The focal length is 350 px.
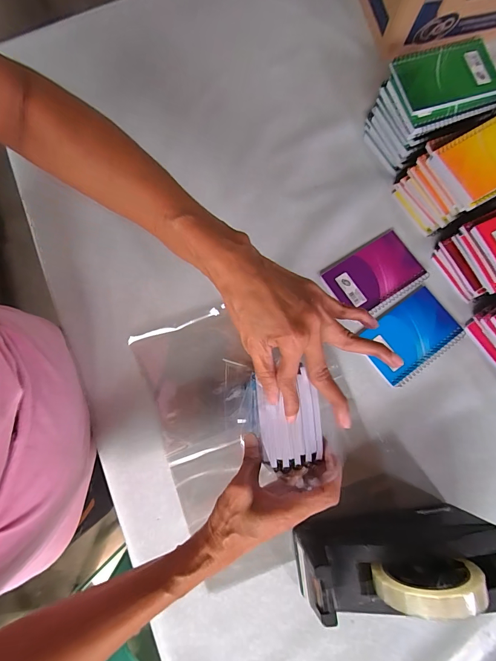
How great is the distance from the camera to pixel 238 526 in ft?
0.968

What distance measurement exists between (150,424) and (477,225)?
0.483m

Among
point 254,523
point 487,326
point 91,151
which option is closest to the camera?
point 91,151

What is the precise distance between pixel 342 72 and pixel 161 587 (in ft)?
2.545

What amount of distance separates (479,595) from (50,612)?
0.368 metres

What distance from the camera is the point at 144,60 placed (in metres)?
0.648

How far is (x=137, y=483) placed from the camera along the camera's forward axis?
0.428m

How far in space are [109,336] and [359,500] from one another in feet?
1.282

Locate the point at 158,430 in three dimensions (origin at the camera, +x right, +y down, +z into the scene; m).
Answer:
(-0.117, 0.131, 0.446)

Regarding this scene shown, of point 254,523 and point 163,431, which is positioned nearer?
point 254,523

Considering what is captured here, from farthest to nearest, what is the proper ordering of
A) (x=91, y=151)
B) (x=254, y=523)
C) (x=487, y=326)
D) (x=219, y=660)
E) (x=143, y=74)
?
(x=143, y=74)
(x=487, y=326)
(x=219, y=660)
(x=254, y=523)
(x=91, y=151)

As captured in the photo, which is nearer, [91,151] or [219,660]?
[91,151]

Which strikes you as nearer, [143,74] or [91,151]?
[91,151]

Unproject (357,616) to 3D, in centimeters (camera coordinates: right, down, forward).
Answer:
(13.0, 34.3, 40.8)

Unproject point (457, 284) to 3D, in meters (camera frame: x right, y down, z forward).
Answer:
(0.298, -0.065, 0.499)

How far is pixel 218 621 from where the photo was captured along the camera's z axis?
39.6cm

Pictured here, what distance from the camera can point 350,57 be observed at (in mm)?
600

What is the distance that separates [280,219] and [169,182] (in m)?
0.270

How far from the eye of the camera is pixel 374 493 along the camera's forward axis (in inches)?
17.61

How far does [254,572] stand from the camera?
0.410 m

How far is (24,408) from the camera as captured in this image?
0.300 meters

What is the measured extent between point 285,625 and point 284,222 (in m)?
0.521

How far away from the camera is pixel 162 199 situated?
0.889 ft
